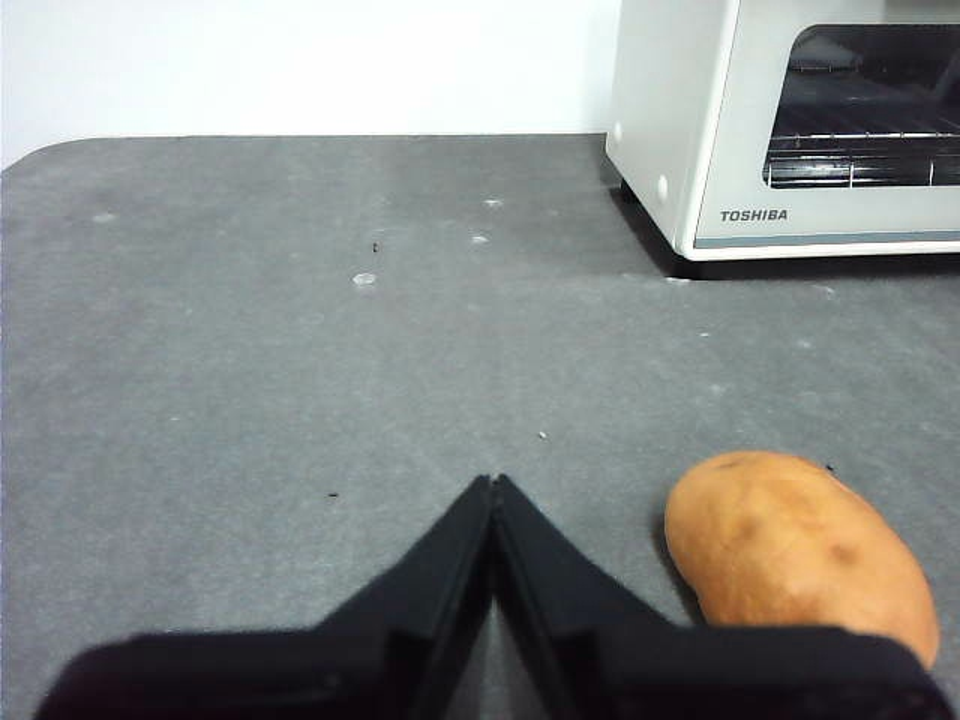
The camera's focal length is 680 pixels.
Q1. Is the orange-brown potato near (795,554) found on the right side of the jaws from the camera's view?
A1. Yes

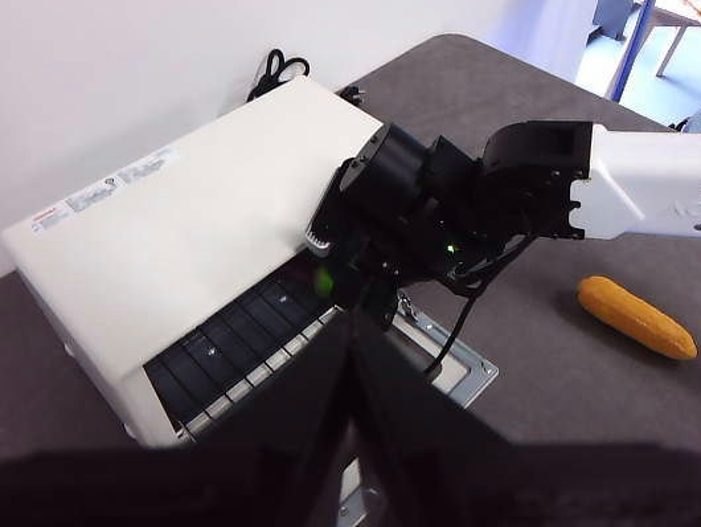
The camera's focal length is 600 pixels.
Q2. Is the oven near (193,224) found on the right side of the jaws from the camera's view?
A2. No

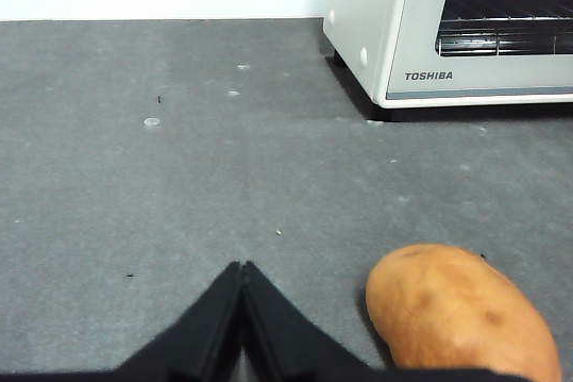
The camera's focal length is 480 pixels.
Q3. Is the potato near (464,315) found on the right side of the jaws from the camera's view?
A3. Yes

